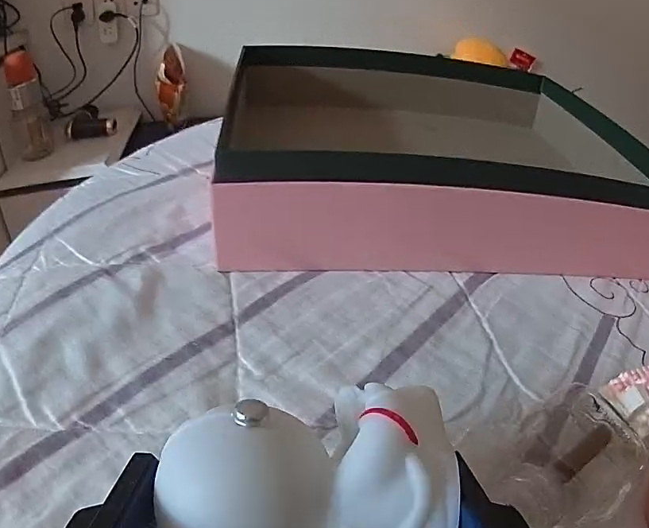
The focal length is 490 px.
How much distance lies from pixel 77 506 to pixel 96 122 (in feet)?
3.721

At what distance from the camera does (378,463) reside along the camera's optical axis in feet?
0.291

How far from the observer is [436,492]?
8.5cm

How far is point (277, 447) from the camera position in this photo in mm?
90

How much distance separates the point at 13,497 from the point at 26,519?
0.034 ft

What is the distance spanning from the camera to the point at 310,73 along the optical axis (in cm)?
39.8

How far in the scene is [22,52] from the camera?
33.27 inches

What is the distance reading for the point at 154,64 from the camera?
1.183m

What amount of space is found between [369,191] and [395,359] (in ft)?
0.239

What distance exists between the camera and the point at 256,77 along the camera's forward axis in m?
0.392

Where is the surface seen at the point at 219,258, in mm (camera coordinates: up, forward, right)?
(3, 224, -48)

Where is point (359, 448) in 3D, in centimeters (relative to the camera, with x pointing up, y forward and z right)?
(-3.6, 9.2, 0.7)

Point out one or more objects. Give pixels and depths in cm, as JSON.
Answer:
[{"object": "smooth white figurine", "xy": [296, 502], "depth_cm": 8.6}, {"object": "round table", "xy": [82, 328], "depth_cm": 18.8}]

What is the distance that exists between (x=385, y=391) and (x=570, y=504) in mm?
89

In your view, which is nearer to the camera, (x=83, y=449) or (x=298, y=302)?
(x=83, y=449)

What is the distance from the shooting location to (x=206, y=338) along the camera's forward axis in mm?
190

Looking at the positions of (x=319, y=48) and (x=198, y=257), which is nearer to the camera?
(x=198, y=257)

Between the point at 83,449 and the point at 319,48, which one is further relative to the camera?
the point at 319,48
